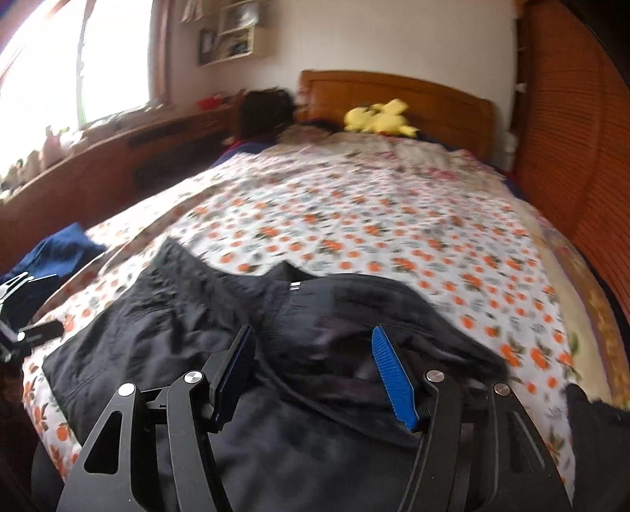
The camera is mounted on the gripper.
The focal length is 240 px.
1. Please tell me the depth of the spot at pixel column 219, row 307 as seen from the camera. Give it in cm. Format: JSON
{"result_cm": 28.9}
2. How far does the camera sit from the spot at pixel column 481, row 314? Give it in cm. Format: JSON
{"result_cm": 32.2}
3. The spot at pixel column 152, row 371 is it farther from camera than the spot at pixel column 223, row 249? Format: JSON
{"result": false}
4. What's the camera depth reading for the spot at pixel column 331, row 86? Give it in cm. Format: JSON
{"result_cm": 143.8}
